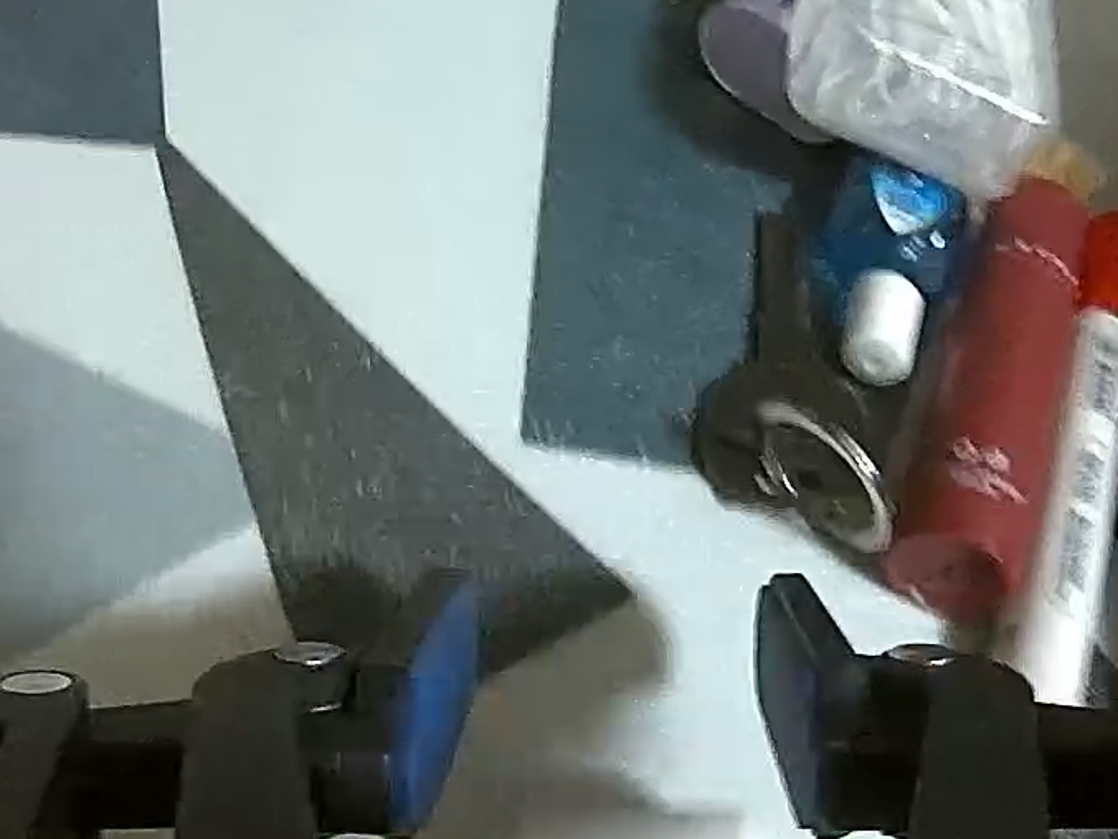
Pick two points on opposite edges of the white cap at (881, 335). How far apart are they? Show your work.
True span ≈ 2.2 cm
Edge pixels: (873, 385), (892, 271)
Span in pixels = √((892 - 873)² + (385 - 271)²) = 116 px
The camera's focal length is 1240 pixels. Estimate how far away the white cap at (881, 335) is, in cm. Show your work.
Distance from the camera = focal length · true span / span in pixels = 1240 · 2.2 / 116 = 23.5 cm
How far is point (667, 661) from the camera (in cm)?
18.5
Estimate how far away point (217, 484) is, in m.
0.189
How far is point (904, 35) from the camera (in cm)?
24.0
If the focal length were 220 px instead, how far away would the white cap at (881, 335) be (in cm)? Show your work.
Distance from the camera = focal length · true span / span in pixels = 220 · 2.2 / 116 = 4.2 cm
